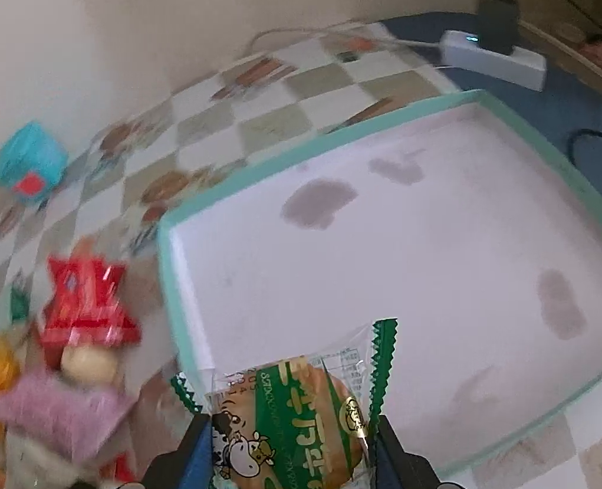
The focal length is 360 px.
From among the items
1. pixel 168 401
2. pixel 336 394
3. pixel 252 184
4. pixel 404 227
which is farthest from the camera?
pixel 252 184

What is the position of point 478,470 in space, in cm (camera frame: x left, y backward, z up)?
(-9.7, -14.8, -11.3)

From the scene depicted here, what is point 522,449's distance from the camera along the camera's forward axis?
0.484 feet

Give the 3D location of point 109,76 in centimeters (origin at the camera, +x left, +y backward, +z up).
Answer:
(24.8, -40.9, 24.3)

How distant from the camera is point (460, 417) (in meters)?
0.165

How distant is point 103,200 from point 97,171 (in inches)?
2.80

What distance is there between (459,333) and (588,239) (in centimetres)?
13.3

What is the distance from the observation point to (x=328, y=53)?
40.9 centimetres

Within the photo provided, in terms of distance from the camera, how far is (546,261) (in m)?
0.204

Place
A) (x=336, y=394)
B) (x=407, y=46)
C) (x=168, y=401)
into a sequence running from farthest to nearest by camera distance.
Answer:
(x=407, y=46) → (x=168, y=401) → (x=336, y=394)

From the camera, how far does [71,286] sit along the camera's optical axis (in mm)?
216

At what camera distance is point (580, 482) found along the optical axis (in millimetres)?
125

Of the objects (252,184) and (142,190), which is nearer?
(252,184)

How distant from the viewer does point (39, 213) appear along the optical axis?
39.6 centimetres

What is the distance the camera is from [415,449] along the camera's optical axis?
161 mm

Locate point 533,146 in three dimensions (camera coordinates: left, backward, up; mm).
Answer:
(-184, -243, 89)

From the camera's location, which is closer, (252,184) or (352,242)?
(352,242)

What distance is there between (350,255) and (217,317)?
9.7 cm

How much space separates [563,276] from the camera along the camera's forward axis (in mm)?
195

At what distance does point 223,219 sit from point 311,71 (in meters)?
0.229

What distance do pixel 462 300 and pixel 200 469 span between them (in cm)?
17.7

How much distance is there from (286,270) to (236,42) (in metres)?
0.368

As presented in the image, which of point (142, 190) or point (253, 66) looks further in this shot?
point (253, 66)
